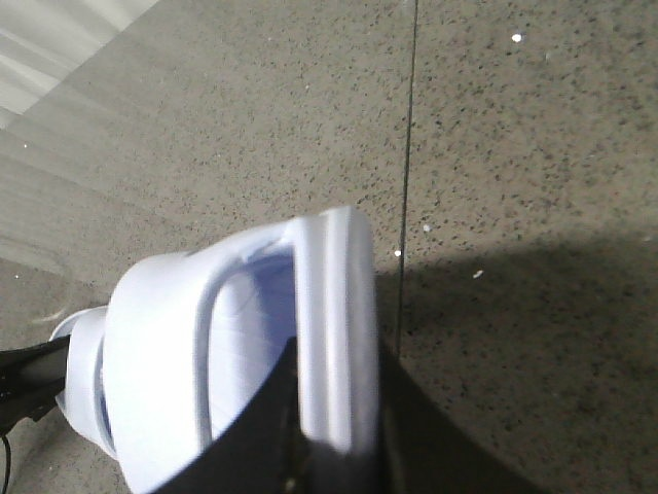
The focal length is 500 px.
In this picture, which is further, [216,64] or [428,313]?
[216,64]

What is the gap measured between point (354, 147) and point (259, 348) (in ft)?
0.72

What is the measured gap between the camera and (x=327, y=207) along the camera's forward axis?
32.6 cm

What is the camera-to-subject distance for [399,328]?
25.8 centimetres

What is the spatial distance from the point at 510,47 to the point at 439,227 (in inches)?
4.16

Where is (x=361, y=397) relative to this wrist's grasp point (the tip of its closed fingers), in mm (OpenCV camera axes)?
(3, -6, -35)

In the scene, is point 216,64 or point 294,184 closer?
point 294,184

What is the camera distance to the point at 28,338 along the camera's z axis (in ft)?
1.91

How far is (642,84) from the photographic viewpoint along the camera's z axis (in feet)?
0.72

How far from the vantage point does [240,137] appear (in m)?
0.43

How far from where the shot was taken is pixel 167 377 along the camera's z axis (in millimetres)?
119

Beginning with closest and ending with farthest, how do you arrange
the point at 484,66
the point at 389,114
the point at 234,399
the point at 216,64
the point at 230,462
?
1. the point at 230,462
2. the point at 234,399
3. the point at 484,66
4. the point at 389,114
5. the point at 216,64

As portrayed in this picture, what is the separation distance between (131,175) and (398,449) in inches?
21.26

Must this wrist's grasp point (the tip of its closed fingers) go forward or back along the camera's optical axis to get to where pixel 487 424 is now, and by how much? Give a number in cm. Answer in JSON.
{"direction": "forward", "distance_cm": 9.7}

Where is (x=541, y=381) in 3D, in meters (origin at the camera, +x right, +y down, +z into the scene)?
(0.087, 0.059, 0.205)

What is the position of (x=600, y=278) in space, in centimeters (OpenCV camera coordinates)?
(11.0, 1.7, 20.4)

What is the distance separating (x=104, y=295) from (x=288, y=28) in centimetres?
30.4

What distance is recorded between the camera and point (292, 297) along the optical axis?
137 mm

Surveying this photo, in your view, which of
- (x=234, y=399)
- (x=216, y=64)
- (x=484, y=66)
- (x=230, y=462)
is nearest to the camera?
(x=230, y=462)

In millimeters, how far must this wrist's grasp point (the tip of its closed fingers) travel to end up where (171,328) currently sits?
40

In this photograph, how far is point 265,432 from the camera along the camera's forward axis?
2.97 inches

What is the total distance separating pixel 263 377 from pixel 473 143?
0.612 feet

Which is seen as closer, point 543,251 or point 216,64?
point 543,251

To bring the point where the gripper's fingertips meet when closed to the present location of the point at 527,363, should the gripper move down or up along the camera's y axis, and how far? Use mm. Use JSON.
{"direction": "down", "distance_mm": 21}

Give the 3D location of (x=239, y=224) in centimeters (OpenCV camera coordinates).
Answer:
(-6.6, -0.8, 38.5)

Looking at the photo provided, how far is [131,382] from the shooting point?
0.13 metres
